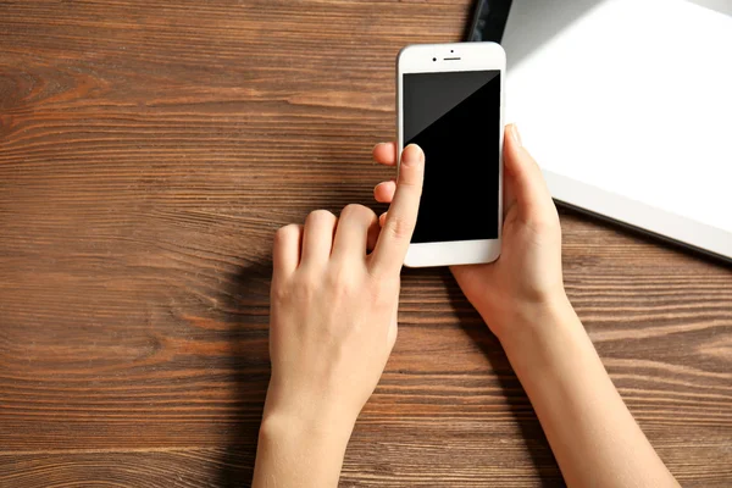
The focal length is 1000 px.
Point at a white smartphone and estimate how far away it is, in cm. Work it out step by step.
Position in the image: (455, 148)
Edge pixels: (450, 45), (460, 262)
Span in pixels = sqrt((460 - 450)**2 + (262 - 45)**2) = 217 px
Real span ~ 13.6 cm
Distance from the camera = focal length * real span / span in pixels = 1000 * 13.6 / 217 = 62.7 cm
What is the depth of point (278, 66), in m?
0.657
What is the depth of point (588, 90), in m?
0.653
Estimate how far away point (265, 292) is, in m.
0.650
